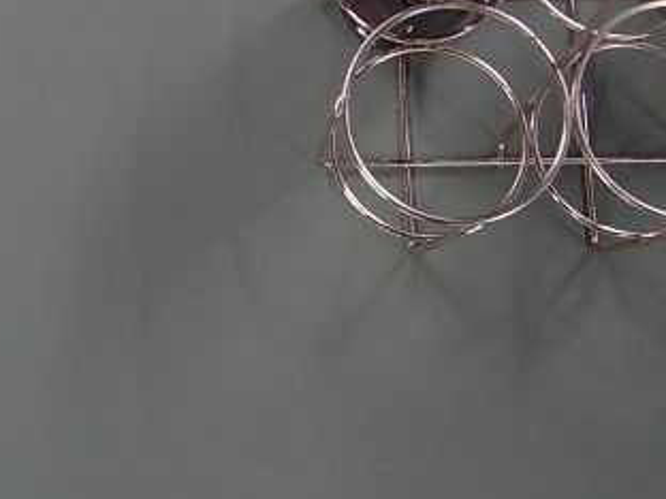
Measure how far the surface at (509, 391) and the surface at (75, 33) are from each other. (Unit: cm) A rough figure will do. Leave out the unit.
27

Roughly how far is the surface at (112, 348) from the surface at (306, 256) in the actual scene in cm? A rough figure will do. Leave out the unit.
10

Please tell me the depth of the surface at (306, 256) as seen from the camera. (Unit: cm) A rough figure will do. Leave out the unit.
48

In this picture, how far from the camera is the surface at (75, 33) in cm? A rough figure will do. Leave out the unit.
48

Give the depth of the surface at (553, 7) relative to the camera. (Unit: cm) A rough figure will do. Leave out the unit.
50

Let me know the depth of the surface at (310, 199). (Unit: cm) A rough figure will do. Leave out the unit.
48

So how far away from us is the surface at (509, 391) in this picture in cm? A rough figure will do. Leave out the unit.
48

